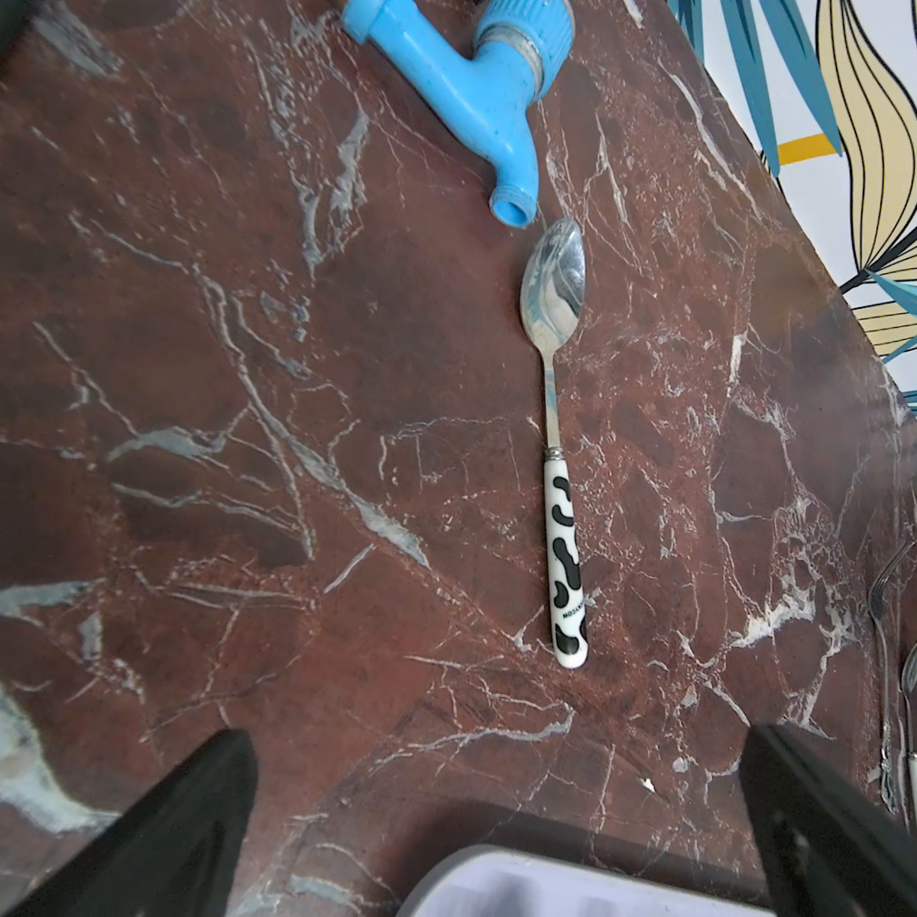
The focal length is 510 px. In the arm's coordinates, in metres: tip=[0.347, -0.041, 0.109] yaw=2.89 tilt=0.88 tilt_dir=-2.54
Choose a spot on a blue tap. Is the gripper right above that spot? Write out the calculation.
Blue tap: at (481, 85)
Going straight down, the gripper lands at: (318, 658)
Offset right in the image ≈ 0.043 m
Offset up in the image ≈ 0.201 m
Image right, in the arm's axes = (cos(yaw), sin(yaw)) = (cos(2.89), sin(2.89)) = (-0.969, 0.249)
Image up, in the arm's axes = (-sin(yaw), cos(yaw)) = (-0.249, -0.969)
Move = offset right × image right + offset up × image up = 0.043 × (-0.969, 0.249) + 0.201 × (-0.249, -0.969) = (-0.092, -0.184) m
New position = tip + move = (0.347, -0.041) + (-0.092, -0.184) = (0.255, -0.225) m
Distance to move = √((-0.092)² + (-0.184)²) = 0.206 m
Lined up (within 0.02 m)? 0.206 ≥ 0.02, so no
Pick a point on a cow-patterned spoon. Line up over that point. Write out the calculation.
Cow-patterned spoon: at (558, 445)
Going straight down, the gripper lands at: (318, 658)
Offset right in the image ≈ 0.099 m
Offset up in the image ≈ 0.075 m
Image right, in the arm's axes = (cos(yaw), sin(yaw)) = (cos(2.89), sin(2.89)) = (-0.969, 0.249)
Image up, in the arm's axes = (-sin(yaw), cos(yaw)) = (-0.249, -0.969)
Move = offset right × image right + offset up × image up = 0.099 × (-0.969, 0.249) + 0.075 × (-0.249, -0.969) = (-0.115, -0.048) m
New position = tip + move = (0.347, -0.041) + (-0.115, -0.048) = (0.232, -0.089) m
Distance to move = √((-0.115)² + (-0.048)²) = 0.125 m
Lined up already (within 0.02 m)? 0.125 ≥ 0.02, so no
